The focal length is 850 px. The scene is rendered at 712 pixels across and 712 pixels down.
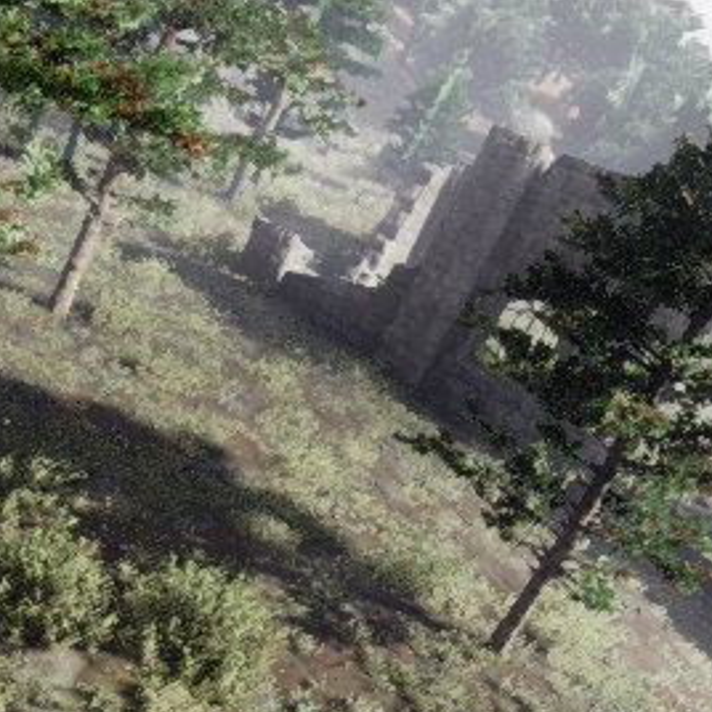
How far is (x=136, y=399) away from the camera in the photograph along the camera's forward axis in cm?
1431

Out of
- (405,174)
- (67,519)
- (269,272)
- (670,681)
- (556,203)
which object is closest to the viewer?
(67,519)

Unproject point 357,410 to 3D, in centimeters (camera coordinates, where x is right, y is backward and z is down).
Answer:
(-7, -1849, 122)

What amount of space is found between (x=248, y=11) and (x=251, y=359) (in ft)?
21.9

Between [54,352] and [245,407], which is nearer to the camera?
[54,352]

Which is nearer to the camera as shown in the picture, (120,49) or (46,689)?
(46,689)

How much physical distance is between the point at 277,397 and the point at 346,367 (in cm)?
351

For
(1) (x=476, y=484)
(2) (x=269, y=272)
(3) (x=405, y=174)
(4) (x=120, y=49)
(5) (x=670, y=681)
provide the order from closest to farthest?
(1) (x=476, y=484), (5) (x=670, y=681), (4) (x=120, y=49), (2) (x=269, y=272), (3) (x=405, y=174)

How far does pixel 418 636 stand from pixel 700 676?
22.2 ft

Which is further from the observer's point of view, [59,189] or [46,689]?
[59,189]

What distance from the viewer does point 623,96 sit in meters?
76.6

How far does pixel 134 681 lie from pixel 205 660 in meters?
1.00

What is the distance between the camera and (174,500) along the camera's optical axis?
11803 mm

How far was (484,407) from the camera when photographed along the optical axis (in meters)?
22.0

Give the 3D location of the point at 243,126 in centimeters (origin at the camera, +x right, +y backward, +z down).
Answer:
(-694, -5169, -1307)

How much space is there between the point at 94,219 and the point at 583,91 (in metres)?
67.8

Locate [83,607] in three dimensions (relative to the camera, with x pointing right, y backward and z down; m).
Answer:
(-2.73, -8.01, 2.53)

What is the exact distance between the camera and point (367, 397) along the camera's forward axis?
19.3m

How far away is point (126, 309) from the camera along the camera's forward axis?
16.9 metres

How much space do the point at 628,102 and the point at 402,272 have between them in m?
59.3

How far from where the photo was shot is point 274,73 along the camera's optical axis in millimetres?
15945

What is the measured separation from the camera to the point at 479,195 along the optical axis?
21890mm

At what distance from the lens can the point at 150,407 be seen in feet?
47.0
